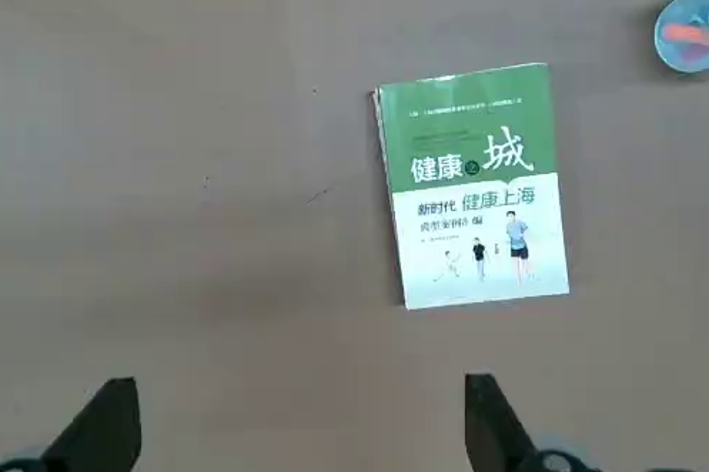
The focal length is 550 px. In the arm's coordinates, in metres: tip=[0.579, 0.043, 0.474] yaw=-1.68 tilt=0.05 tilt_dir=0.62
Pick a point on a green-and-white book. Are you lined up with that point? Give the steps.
Green-and-white book: pixel (474, 184)
Going straight down, the gripper lands at: (345, 201)
Gap right in the picture ≈ 0.136 m
Gap up in the picture ≈ 0.021 m
Picture right, in the arm's axes = (cos(yaw), sin(yaw)) = (cos(-1.68), sin(-1.68)) = (-0.109, -0.994)
Picture up, in the arm's axes = (-sin(yaw), cos(yaw)) = (0.994, -0.109)
Move = gap right * picture right + gap up * picture up = 0.136 * (-0.109, -0.994) + 0.021 * (0.994, -0.109) = (0.006, -0.137) m
New position = tip + move = (0.579, 0.043) + (0.006, -0.137) = (0.585, -0.094) m
Length of the move = sqrt(0.006^2 + (-0.137)^2) = 0.137 m
Lined up (within 0.02 m)? 0.137 >= 0.02, so no
